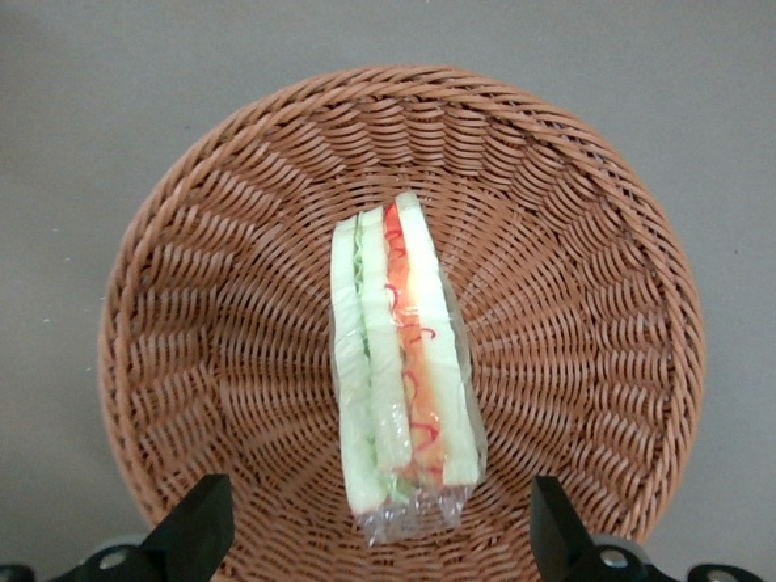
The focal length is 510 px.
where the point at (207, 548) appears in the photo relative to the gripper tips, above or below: Below
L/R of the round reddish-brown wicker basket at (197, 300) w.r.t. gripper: Left
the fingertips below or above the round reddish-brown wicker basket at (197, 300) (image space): Below
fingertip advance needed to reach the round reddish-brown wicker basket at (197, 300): 12.1 centimeters
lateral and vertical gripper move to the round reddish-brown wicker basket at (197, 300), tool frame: Left: 11.0 centimeters and up: 4.4 centimeters
